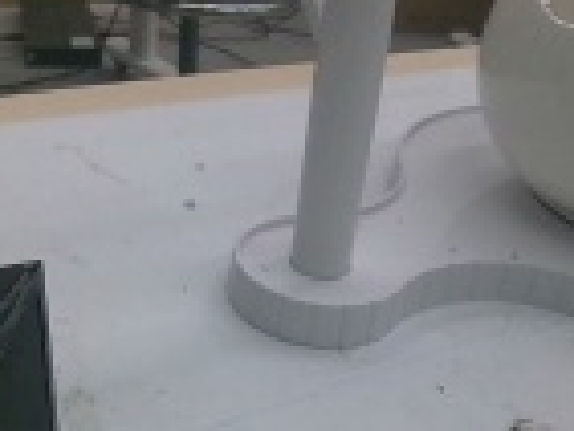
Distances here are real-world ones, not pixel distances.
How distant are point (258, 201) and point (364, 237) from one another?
57mm

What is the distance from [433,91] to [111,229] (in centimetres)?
22.4

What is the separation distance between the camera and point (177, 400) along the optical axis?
0.242 metres

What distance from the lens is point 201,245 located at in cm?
31.7

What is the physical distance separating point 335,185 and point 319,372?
2.24 inches

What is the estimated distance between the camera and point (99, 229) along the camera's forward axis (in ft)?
1.042

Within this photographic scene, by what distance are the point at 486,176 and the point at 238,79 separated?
16.3cm

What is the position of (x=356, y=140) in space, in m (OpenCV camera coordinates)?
(0.020, -0.022, 0.265)

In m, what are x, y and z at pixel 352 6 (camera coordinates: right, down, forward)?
(0.018, -0.057, 0.248)

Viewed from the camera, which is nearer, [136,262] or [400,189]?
[136,262]

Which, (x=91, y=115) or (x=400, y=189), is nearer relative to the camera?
(x=400, y=189)

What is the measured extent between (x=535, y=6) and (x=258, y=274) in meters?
0.131

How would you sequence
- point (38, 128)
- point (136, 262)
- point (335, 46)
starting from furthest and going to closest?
point (38, 128), point (136, 262), point (335, 46)

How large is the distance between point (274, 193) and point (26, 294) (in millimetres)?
267

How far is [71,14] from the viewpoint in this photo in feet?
7.448

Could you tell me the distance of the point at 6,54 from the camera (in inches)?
84.83

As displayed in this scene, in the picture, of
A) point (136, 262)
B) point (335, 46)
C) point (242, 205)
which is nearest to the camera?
point (335, 46)

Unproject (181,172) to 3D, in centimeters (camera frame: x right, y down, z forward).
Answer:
(-4.3, -1.7, 36.4)

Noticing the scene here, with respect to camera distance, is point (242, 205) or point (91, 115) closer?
point (242, 205)

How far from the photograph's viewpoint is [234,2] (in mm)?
1075

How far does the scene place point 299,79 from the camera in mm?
482

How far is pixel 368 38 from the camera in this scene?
0.824 ft

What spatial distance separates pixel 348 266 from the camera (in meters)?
0.287
